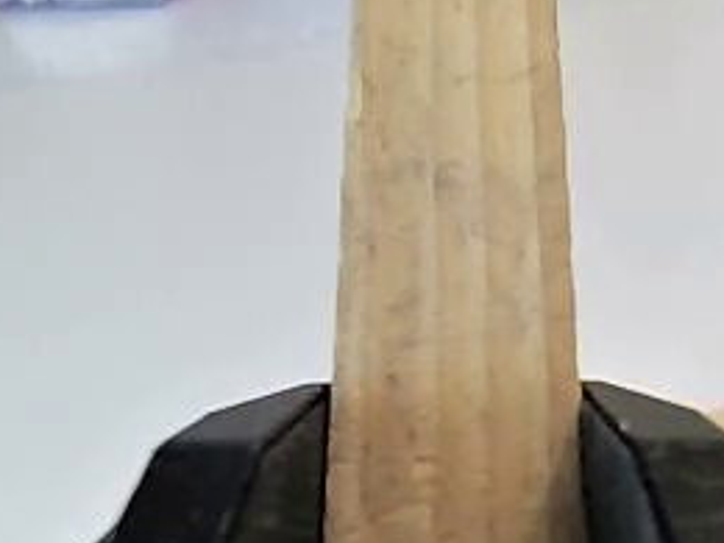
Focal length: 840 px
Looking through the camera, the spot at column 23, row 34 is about 444 mm away.
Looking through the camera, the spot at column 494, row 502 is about 89 mm away.
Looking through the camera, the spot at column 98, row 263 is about 305 mm away.
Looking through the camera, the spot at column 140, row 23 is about 440 mm away.
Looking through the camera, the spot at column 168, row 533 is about 65 mm away.
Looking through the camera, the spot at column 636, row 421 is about 79 mm away.
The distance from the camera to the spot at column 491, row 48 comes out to 115 mm.
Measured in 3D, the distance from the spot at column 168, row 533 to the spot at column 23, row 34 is 429 mm.
